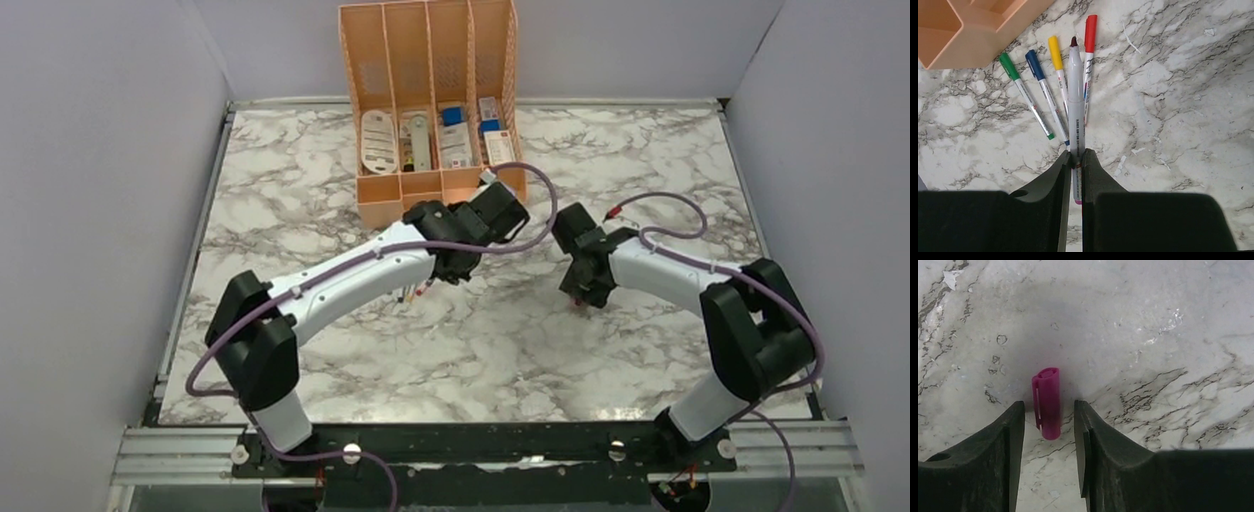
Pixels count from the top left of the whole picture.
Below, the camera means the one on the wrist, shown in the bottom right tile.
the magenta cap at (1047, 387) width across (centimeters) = 1.5
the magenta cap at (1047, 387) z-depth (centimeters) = 13.9
